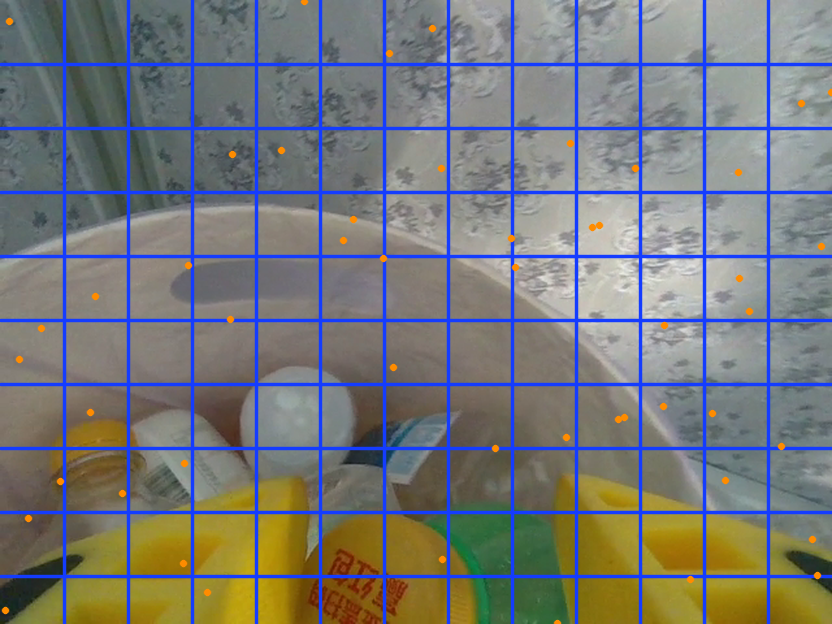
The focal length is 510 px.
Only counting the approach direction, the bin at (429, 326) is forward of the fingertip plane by 0.13 m.
